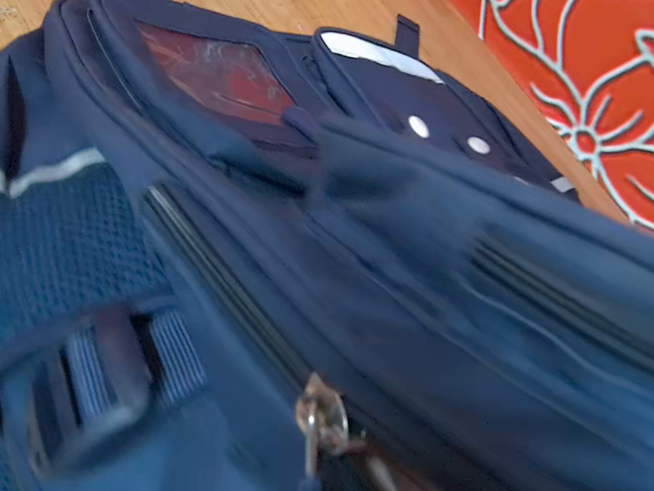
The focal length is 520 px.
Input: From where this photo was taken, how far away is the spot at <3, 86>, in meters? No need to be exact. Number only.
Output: 0.23
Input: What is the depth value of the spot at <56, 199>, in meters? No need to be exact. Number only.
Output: 0.21
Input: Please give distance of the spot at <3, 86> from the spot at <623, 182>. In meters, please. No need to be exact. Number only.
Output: 0.55
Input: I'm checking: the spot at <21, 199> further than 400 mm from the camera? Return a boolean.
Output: False
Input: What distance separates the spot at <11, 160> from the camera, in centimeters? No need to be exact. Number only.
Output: 22
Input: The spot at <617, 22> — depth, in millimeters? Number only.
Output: 501
